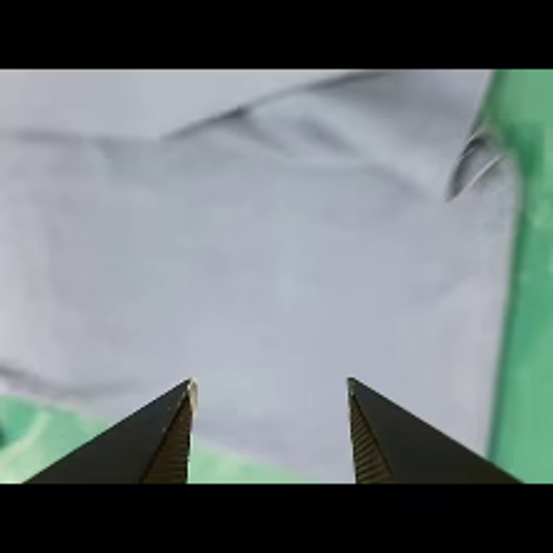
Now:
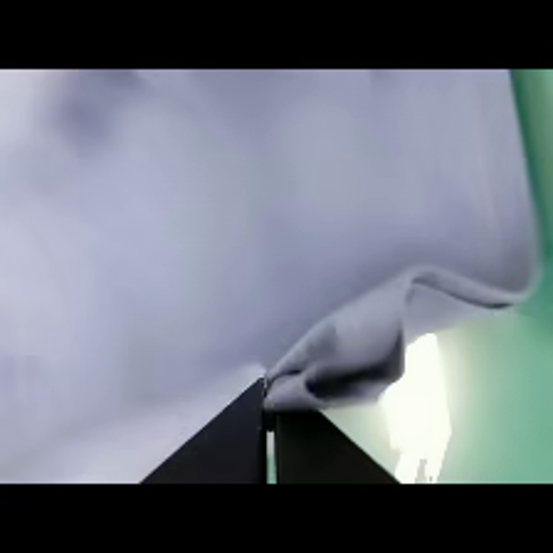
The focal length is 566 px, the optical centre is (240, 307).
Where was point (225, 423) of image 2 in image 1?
on the gripper
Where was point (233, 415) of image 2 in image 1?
on the gripper
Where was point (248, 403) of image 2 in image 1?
on the gripper
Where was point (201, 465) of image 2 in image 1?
on the gripper
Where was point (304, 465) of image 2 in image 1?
on the gripper
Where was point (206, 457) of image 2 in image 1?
on the gripper
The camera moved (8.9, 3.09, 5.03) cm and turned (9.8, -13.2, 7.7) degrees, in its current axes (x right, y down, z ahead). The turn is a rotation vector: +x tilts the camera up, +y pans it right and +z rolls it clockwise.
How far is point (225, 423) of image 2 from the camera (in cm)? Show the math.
In image 1: it moves with the camera, so can't triangulate
Depth ~ 13.3 cm
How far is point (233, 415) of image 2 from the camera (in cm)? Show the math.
In image 1: it moves with the camera, so can't triangulate
Depth ~ 13.7 cm
